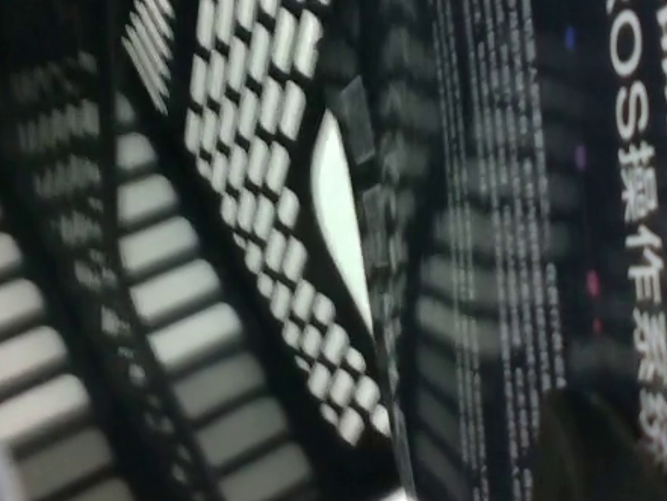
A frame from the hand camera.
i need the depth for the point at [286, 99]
Approximately 33.1 centimeters.
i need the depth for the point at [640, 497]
Approximately 8.3 centimeters.
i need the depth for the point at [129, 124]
Approximately 44.3 centimeters.
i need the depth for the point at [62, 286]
Approximately 42.0 centimeters.
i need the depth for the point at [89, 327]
Approximately 40.7 centimeters.
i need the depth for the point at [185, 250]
Approximately 43.7 centimeters.
